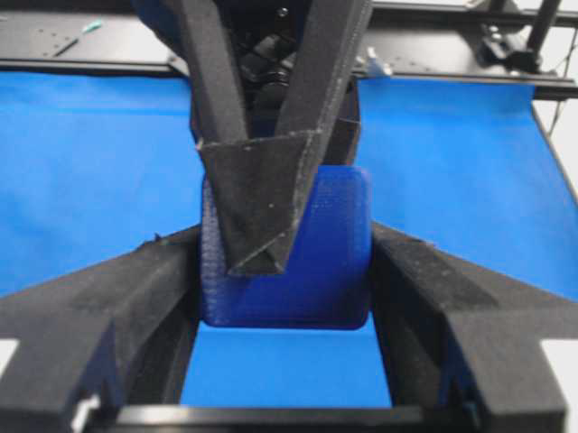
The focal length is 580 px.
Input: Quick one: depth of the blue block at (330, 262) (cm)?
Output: The camera is 13.7 cm from the blue block at (330, 262).
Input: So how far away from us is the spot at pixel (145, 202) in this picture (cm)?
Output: Estimated at 50.4 cm.
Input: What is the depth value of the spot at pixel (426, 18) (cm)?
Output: The camera is 75.1 cm from the spot at pixel (426, 18).
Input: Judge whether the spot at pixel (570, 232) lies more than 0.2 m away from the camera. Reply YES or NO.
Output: YES.
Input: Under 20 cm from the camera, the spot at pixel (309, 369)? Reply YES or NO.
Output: NO.
